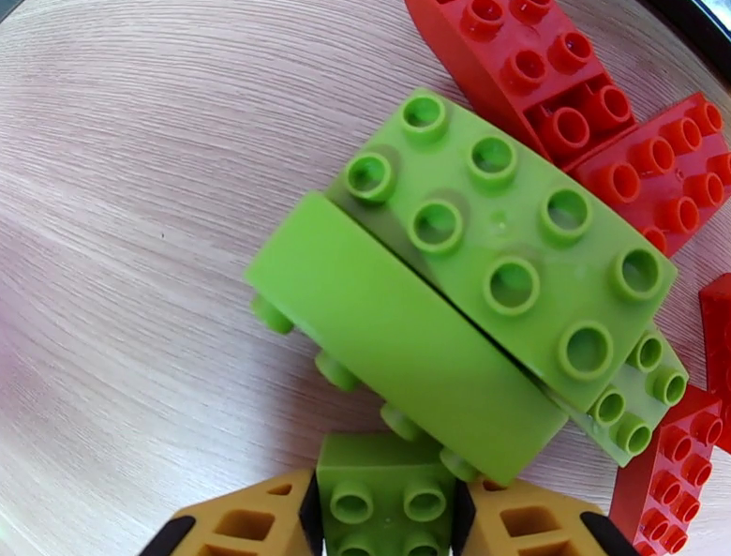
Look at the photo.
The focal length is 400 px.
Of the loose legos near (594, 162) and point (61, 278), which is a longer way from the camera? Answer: I'd go with point (61, 278).
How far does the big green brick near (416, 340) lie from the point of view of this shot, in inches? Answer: Maybe 2.5in.
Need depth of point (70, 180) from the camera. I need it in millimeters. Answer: Roughly 94mm.
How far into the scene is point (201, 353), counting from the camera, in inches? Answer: Roughly 3.8in.
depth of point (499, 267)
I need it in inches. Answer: About 2.4in from the camera.
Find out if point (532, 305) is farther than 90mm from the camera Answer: no
